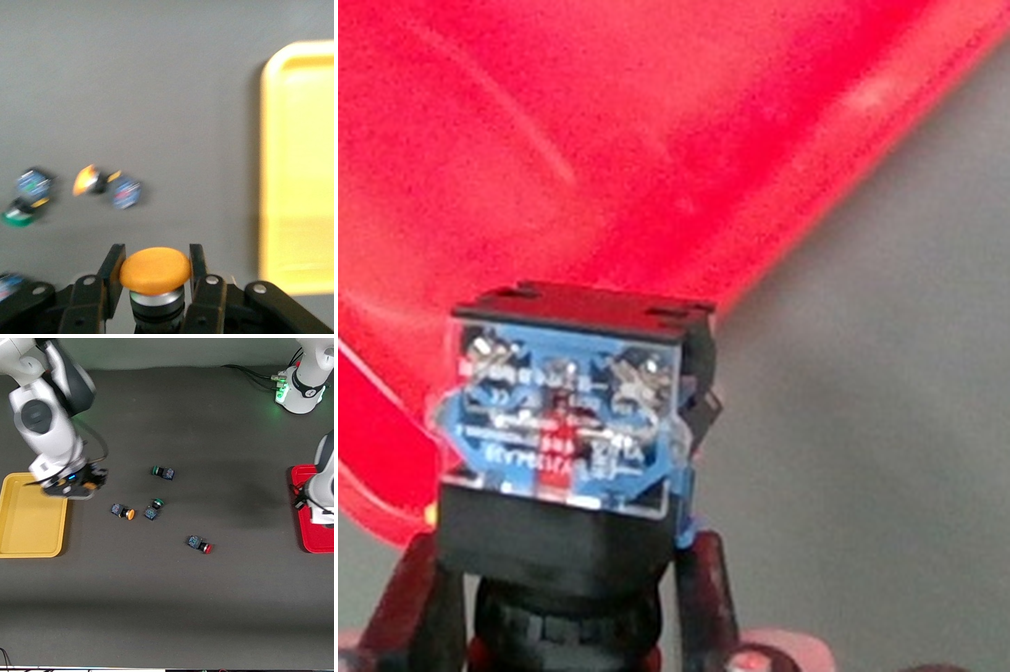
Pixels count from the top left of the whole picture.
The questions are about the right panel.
Which of the point at 827,481 and the point at 759,11 is at the front, depth-wise?
the point at 759,11

Tell me the distance from the viewpoint to the point at 502,439.
13 centimeters

Seen from the camera, which is farther off, the point at 708,239 or the red-capped button near 562,512?
the point at 708,239

Out of the point at 874,479 and the point at 693,329, which one is the farther away?
the point at 874,479

Tell me if the point at 795,121 is nearer to the camera than 35 centimeters.
yes

The point at 693,329 to the point at 502,439, how far?
3 centimeters

